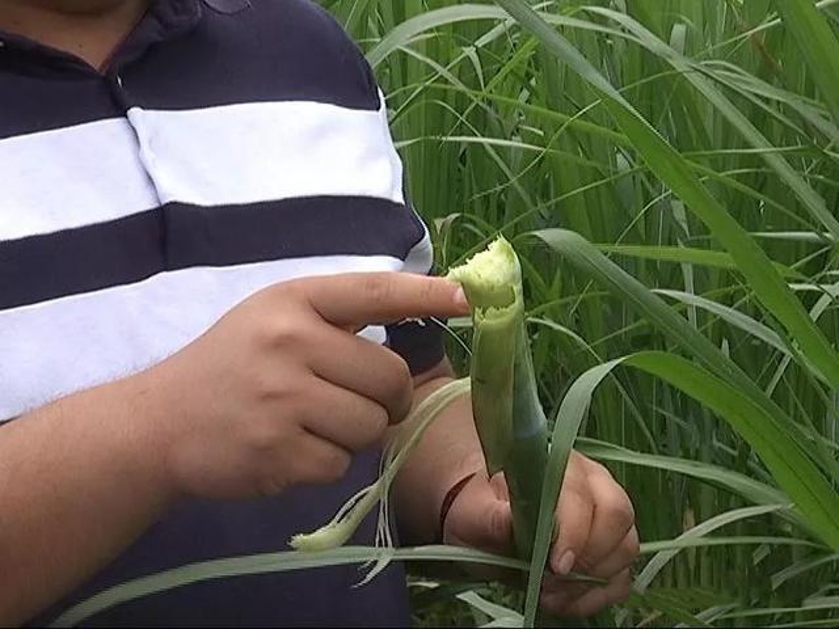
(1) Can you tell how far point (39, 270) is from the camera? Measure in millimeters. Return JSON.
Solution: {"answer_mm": 1572}
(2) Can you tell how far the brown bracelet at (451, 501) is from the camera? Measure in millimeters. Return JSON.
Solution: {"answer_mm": 1629}
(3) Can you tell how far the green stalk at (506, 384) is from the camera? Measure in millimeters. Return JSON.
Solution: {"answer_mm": 1294}
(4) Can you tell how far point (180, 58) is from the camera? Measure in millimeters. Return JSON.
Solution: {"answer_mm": 1695}
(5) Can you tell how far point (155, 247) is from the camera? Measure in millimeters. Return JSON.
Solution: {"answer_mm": 1611}
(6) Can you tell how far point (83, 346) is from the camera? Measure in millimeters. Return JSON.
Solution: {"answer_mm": 1563}
